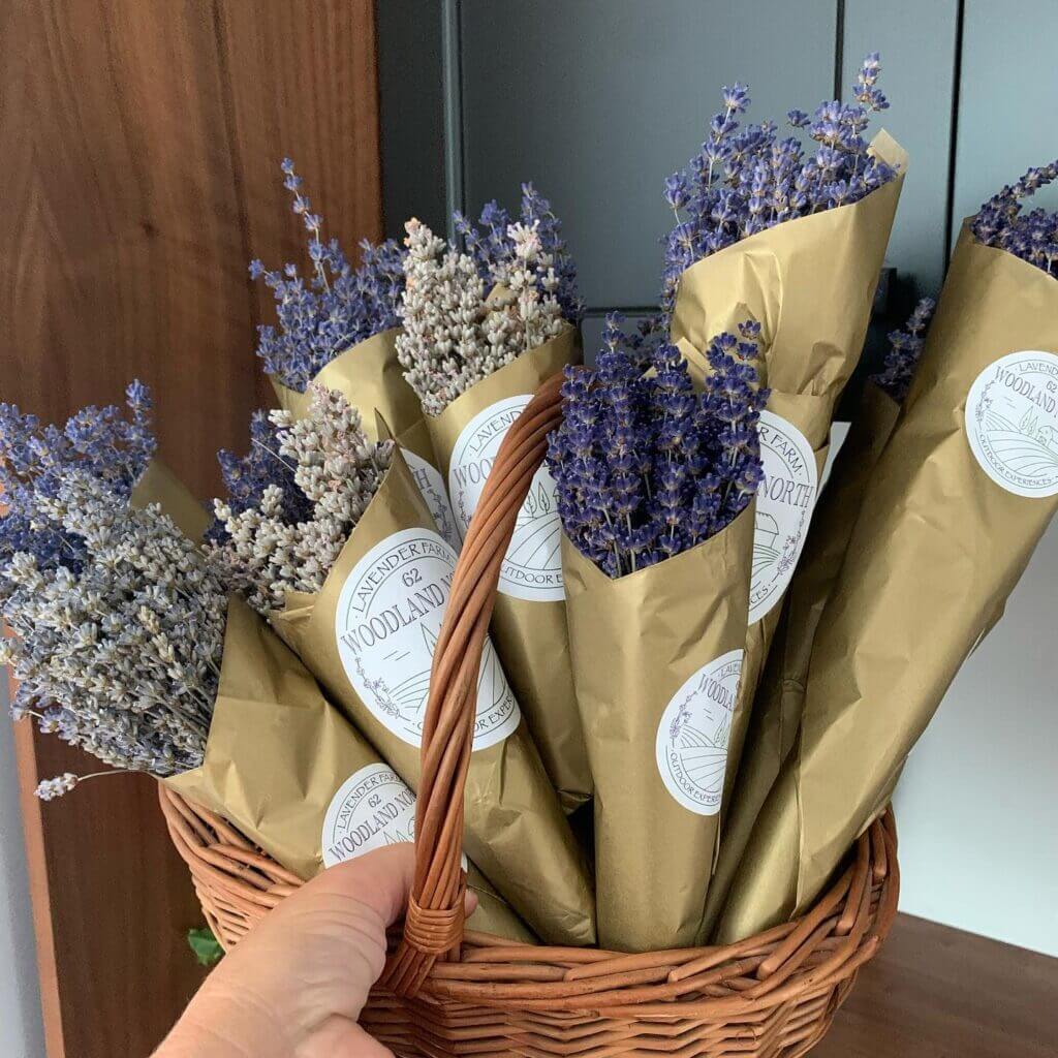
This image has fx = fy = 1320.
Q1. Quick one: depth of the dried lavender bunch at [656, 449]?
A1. 0.512 metres.

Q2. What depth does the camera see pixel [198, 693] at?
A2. 0.568 metres.

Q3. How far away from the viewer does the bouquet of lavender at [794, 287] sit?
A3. 0.539 metres.

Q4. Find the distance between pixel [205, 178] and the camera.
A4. 0.747 metres.

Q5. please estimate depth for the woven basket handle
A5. 0.484 metres.

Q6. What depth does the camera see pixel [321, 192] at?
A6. 0.818 metres.

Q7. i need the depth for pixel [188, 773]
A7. 0.552 metres.

